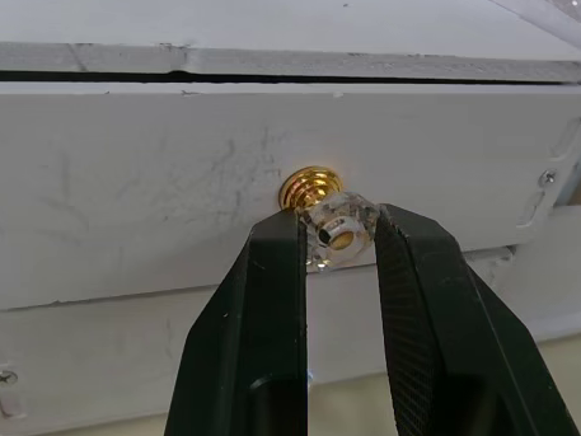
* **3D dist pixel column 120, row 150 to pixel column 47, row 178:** 15 millimeters.
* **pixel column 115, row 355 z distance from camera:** 132 millimeters.
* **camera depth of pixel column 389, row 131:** 110 millimeters.
